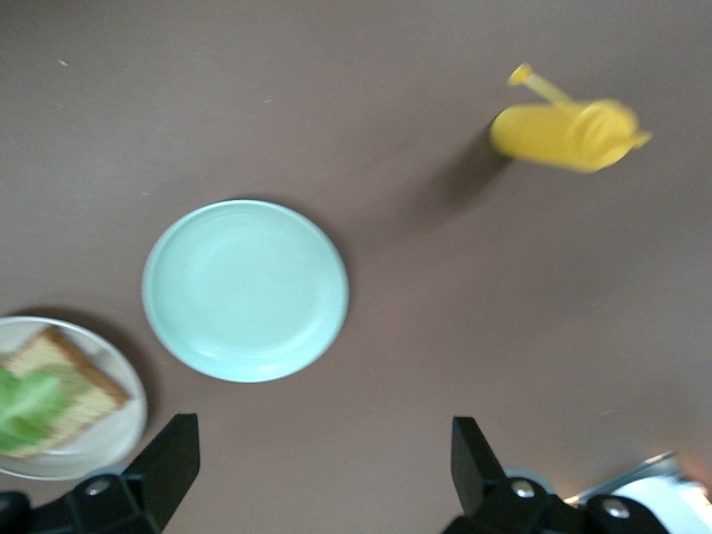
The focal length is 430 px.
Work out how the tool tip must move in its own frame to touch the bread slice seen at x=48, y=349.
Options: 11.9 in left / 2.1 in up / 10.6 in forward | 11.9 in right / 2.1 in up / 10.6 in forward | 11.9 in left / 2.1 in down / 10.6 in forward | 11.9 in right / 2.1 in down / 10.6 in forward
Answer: 11.9 in left / 2.1 in down / 10.6 in forward
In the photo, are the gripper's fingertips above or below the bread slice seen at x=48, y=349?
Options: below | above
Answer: below
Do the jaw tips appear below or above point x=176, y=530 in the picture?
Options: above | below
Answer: above
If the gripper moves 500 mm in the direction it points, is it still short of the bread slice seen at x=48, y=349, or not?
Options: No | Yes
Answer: No
